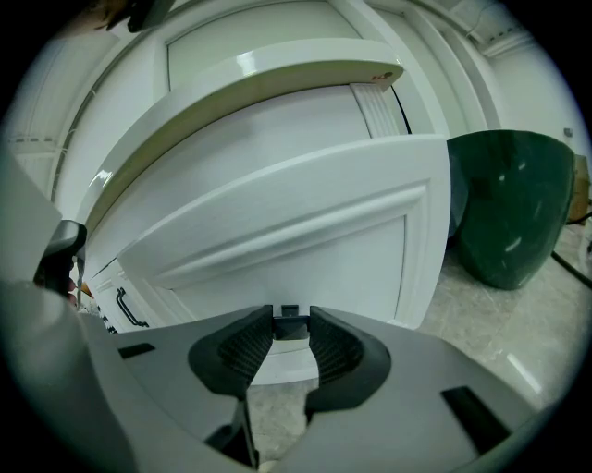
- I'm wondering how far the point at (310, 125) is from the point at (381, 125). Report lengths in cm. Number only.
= 9
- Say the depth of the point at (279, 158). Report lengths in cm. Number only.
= 15
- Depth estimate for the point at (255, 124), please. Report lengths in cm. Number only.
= 13
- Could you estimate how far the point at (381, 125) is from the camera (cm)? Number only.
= 13
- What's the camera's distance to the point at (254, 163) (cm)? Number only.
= 15
